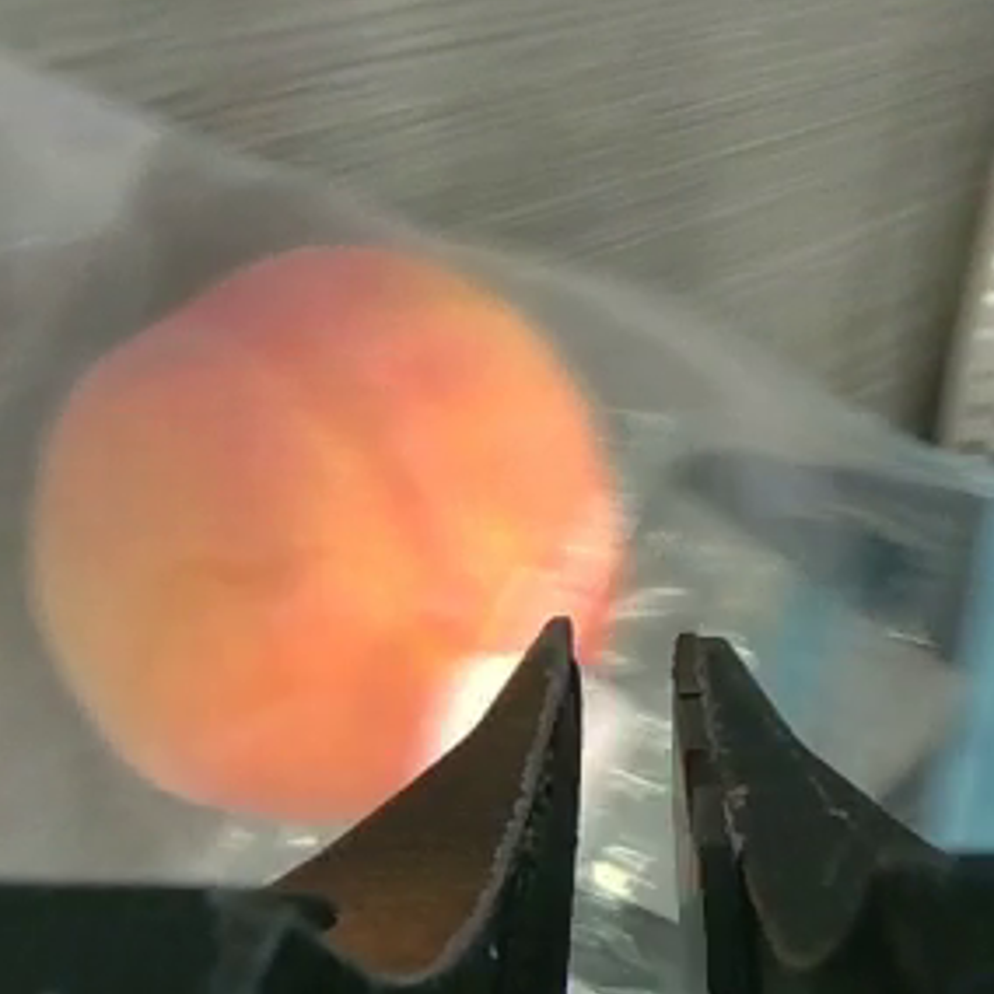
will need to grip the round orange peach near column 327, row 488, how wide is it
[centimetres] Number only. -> 7.9
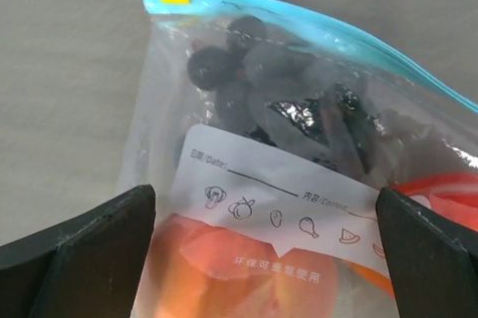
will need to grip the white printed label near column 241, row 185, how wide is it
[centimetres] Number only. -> 3.1
